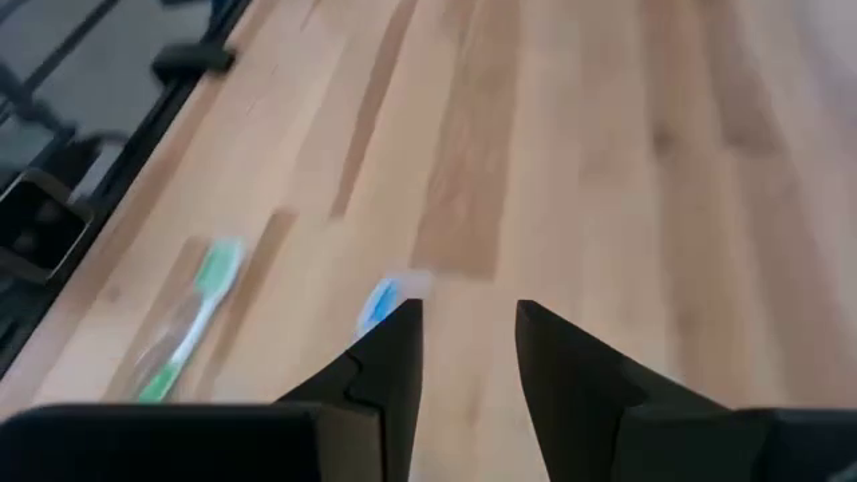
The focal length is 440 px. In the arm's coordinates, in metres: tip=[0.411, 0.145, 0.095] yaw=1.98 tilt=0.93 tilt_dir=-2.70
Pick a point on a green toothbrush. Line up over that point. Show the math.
Green toothbrush: pixel (224, 256)
Where the gripper would land: (462, 408)
Gap right in the picture ≈ -0.121 m
Gap up in the picture ≈ 0.072 m
Picture right, in the arm's axes = (cos(yaw), sin(yaw)) = (cos(1.98), sin(1.98)) = (-0.398, 0.917)
Picture up, in the arm's axes = (-sin(yaw), cos(yaw)) = (-0.917, -0.398)
Move = gap right × picture right + gap up × picture up = -0.121 × (-0.398, 0.917) + 0.072 × (-0.917, -0.398) = (-0.018, -0.140) m
Goal = tip + move = (0.411, 0.145) + (-0.018, -0.140) = (0.393, 0.005) m
Distance to move = √((-0.018)² + (-0.140)²) = 0.141 m
Lined up to begin with (within 0.02 m)? 0.141 ≥ 0.02, so no
